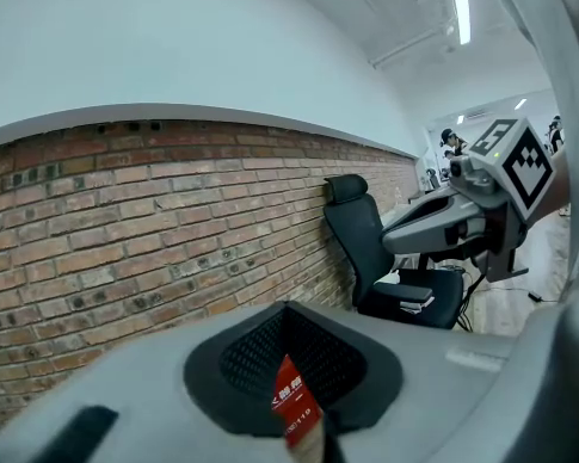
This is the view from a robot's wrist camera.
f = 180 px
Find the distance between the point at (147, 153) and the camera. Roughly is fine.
About 47 cm.
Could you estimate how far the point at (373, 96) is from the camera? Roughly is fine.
About 154 cm.
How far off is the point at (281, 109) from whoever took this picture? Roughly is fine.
About 68 cm.
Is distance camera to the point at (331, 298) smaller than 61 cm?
No.
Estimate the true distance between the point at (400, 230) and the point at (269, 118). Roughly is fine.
About 72 cm.
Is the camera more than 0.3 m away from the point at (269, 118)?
Yes.
